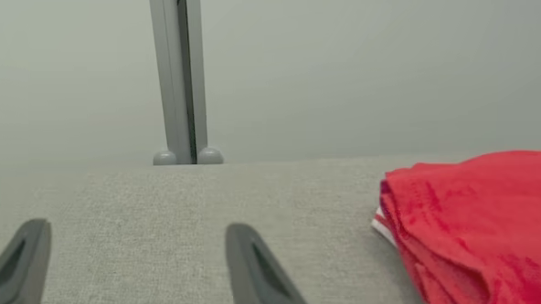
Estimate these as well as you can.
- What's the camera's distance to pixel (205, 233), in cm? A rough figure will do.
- Maybe 30 centimetres.
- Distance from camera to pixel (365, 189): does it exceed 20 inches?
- no
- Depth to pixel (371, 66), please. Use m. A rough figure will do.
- The camera is 0.66 metres from pixel (371, 66).
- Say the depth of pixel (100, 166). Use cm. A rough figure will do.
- I'd say 70 centimetres.
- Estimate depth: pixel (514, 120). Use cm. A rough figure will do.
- Looks like 70 centimetres.
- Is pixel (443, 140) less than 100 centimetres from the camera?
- yes
